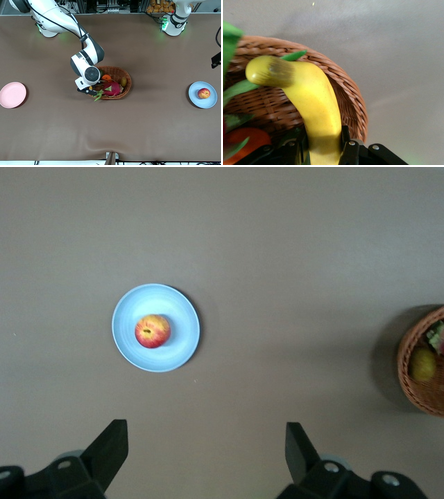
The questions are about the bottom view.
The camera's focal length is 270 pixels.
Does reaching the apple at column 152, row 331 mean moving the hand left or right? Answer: Left.
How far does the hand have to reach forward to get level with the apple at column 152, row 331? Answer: 40.0 cm.
